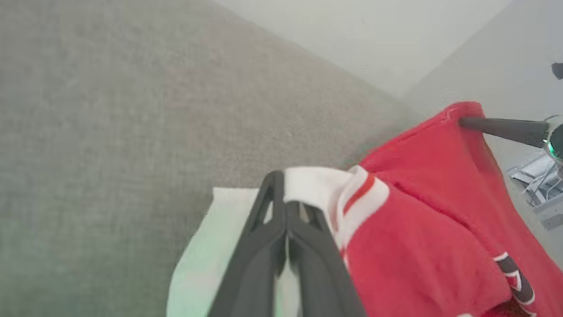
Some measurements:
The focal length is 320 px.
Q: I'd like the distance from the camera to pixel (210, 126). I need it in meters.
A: ~0.206 m
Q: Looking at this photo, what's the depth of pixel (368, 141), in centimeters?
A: ~32.5 cm
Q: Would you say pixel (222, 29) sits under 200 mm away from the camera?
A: no
